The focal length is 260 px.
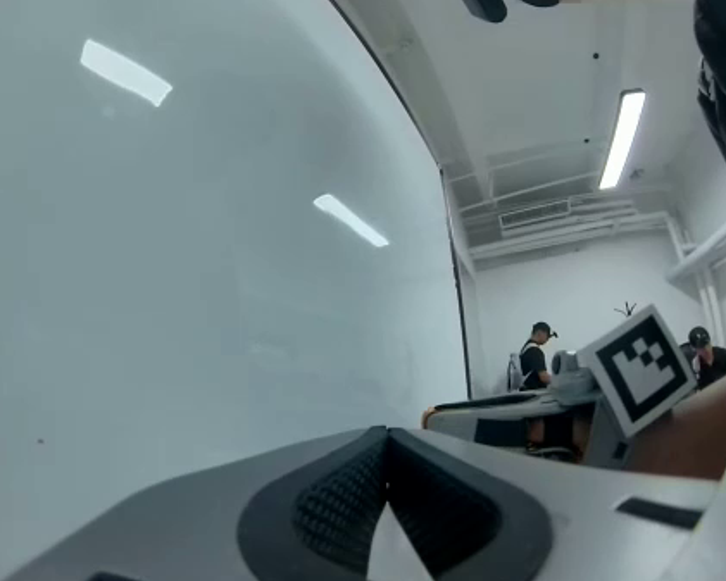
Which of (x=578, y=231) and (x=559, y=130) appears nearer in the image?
(x=559, y=130)

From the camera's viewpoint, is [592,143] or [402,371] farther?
[592,143]

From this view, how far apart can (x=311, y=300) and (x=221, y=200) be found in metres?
0.087

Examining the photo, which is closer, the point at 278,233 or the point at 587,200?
the point at 278,233

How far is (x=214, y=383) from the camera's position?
0.381ft

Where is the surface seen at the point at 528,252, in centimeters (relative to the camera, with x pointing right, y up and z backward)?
(240.0, 57.5, -334.4)

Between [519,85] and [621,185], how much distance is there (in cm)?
197.4

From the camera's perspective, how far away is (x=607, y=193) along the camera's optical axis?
2439mm

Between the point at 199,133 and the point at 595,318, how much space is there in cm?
398.7

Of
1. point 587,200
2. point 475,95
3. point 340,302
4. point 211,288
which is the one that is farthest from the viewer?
point 587,200

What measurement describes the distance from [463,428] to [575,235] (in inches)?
148.80

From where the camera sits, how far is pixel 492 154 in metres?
2.502

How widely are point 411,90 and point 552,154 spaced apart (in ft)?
5.847

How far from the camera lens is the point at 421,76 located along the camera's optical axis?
6.094 feet

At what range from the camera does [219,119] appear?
5.45 inches

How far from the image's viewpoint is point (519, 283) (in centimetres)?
328.8

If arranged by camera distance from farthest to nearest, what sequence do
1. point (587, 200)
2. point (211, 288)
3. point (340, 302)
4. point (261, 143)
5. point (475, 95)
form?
point (587, 200) → point (475, 95) → point (340, 302) → point (261, 143) → point (211, 288)

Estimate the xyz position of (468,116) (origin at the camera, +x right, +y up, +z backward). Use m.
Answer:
(0.956, 1.661, -2.082)

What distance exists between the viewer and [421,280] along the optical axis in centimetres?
37.5

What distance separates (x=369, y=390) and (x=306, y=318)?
93mm

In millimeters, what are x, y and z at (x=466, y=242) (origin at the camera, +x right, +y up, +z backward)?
(1422, 681, -3399)

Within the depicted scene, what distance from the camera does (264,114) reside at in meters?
0.170

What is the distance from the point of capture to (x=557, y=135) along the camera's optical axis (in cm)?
210.6
